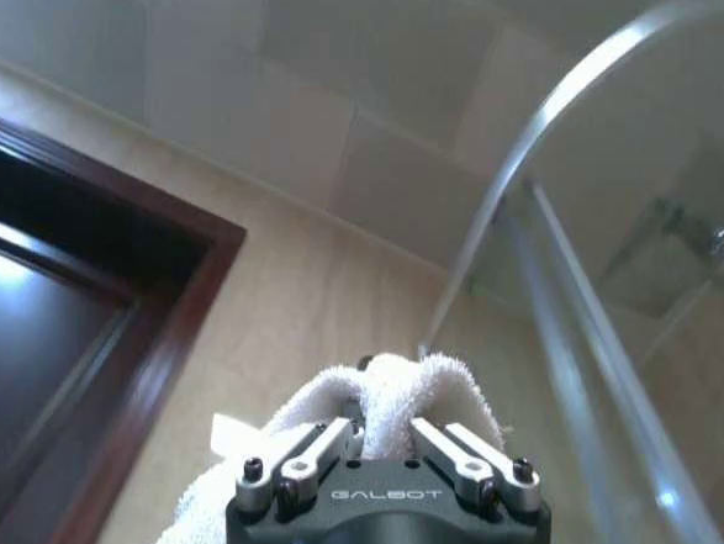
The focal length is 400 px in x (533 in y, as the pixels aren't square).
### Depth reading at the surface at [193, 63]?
Approx. 114.5cm.

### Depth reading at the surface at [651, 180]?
Approx. 112.4cm.

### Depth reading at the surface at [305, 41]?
Approx. 109.0cm.

